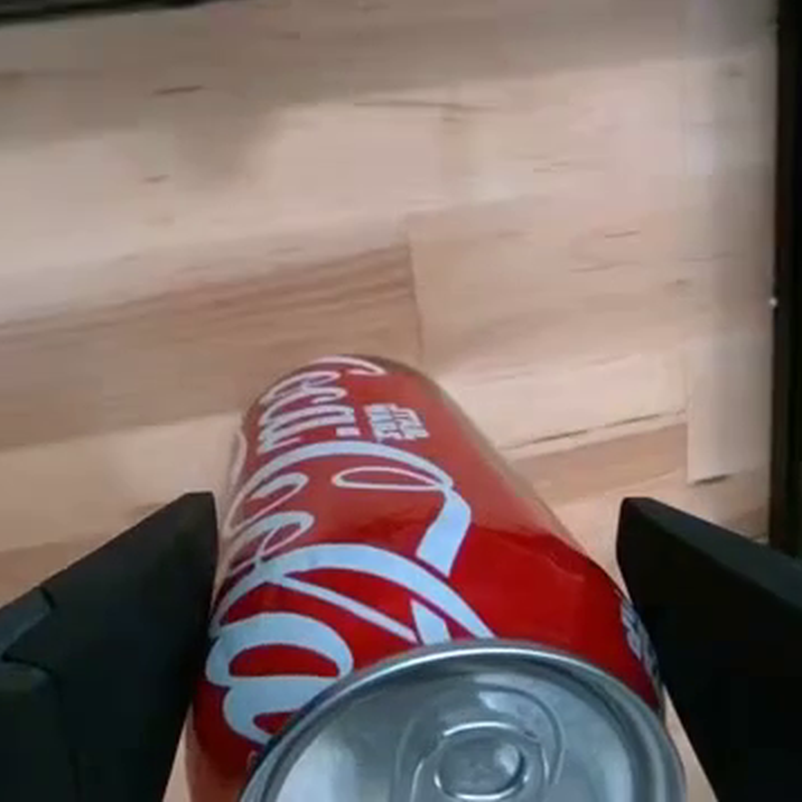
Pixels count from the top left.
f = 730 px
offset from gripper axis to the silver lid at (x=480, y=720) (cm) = right: 0.3, down: 0.9
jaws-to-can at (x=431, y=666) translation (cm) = left: 0.3, down: 0.0, back: 3.1
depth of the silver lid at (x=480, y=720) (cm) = 8.5
